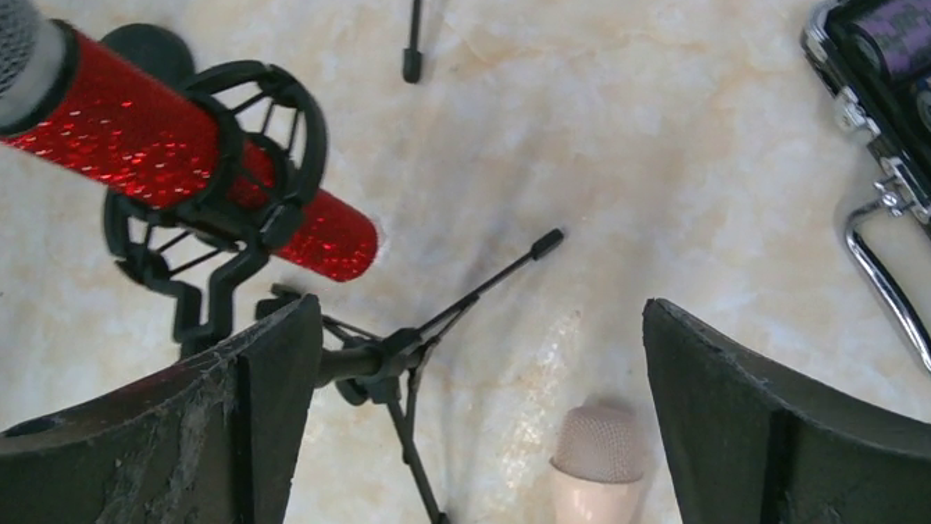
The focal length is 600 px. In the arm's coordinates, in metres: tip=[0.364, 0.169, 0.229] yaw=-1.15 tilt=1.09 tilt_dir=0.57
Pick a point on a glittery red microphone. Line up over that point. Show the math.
Glittery red microphone: pixel (13, 74)
Where the gripper would land: (588, 335)
Offset right in the picture ≈ -0.109 m
Offset up in the picture ≈ 0.057 m
Picture right, in the arm's axes = (cos(yaw), sin(yaw)) = (cos(-1.15), sin(-1.15)) = (0.408, -0.913)
Picture up, in the arm's axes = (-sin(yaw), cos(yaw)) = (0.913, 0.408)
Move = offset right · picture right + offset up · picture up = -0.109 · (0.408, -0.913) + 0.057 · (0.913, 0.408) = (0.008, 0.123) m
Target = tip + move = (0.364, 0.169) + (0.008, 0.123) = (0.372, 0.292) m
Distance to move = √(0.008² + 0.123²) = 0.123 m
Lined up before moving (within 0.02 m)? 0.123 ≥ 0.02, so no
